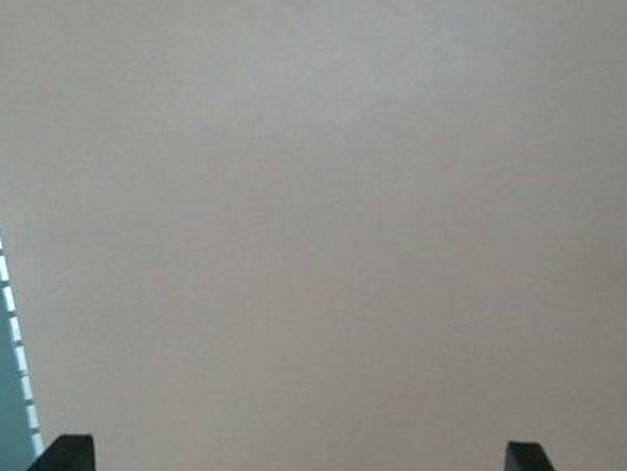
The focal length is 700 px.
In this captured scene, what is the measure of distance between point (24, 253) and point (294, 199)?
369 millimetres

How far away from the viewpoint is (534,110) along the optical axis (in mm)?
620

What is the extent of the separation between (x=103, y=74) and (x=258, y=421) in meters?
0.43

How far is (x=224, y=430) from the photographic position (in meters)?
0.81

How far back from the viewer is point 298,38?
68.7 centimetres

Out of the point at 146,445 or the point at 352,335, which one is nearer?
the point at 352,335

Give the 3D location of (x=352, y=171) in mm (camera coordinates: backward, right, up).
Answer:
(-694, 39, 65)

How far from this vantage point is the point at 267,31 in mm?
697

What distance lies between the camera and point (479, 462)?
0.70 metres

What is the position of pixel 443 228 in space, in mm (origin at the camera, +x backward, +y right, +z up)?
(-671, 127, 7)

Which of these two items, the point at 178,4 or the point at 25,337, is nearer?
the point at 178,4

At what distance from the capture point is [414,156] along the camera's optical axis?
26.30 inches

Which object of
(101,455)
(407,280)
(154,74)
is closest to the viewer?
(407,280)

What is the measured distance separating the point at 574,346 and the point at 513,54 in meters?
0.28

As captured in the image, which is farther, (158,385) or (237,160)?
(158,385)

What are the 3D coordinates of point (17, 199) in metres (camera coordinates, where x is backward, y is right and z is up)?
(-0.852, -0.358, 0.044)

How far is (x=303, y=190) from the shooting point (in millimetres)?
716

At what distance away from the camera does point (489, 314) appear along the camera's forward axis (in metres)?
0.67

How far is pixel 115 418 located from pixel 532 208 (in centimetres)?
55.8

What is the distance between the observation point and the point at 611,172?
607mm

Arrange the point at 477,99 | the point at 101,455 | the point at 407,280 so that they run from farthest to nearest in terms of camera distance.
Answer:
the point at 101,455 > the point at 407,280 > the point at 477,99

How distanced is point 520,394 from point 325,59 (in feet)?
1.25

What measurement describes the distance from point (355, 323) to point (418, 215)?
0.437ft
